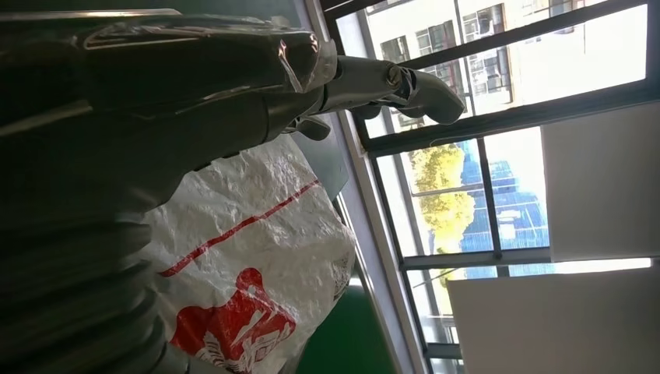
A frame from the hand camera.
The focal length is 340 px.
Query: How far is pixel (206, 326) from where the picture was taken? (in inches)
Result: 6.5 in.
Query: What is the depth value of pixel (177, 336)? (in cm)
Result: 15.9 cm.
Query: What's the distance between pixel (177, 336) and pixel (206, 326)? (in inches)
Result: 0.5 in.
